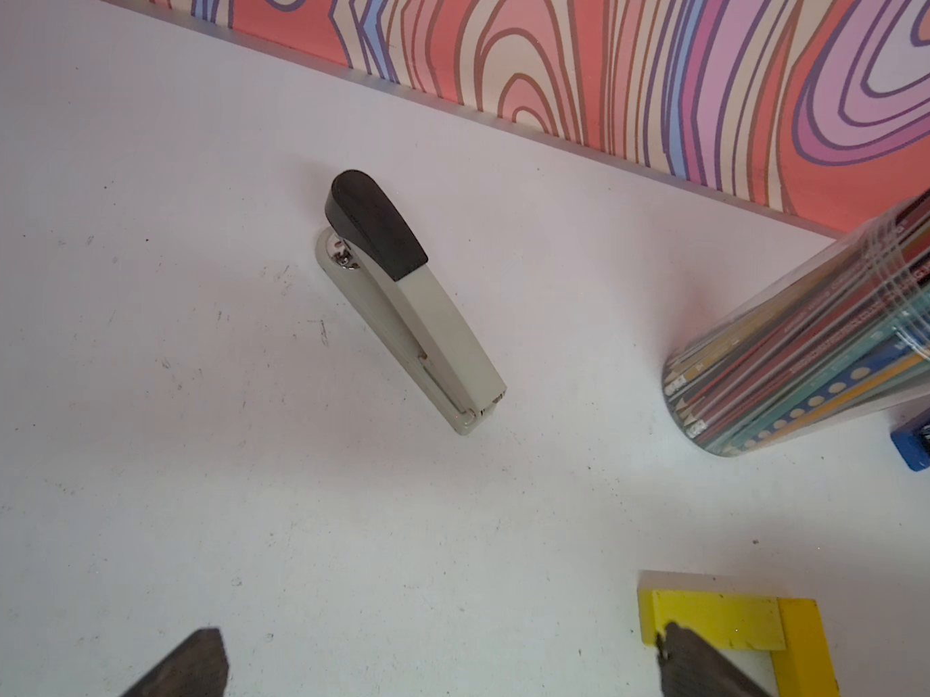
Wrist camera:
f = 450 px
The overall length of the grey stapler at (x=370, y=255) works out to 0.139m.
The depth of the yellow block at (x=736, y=620) is 0.262m.
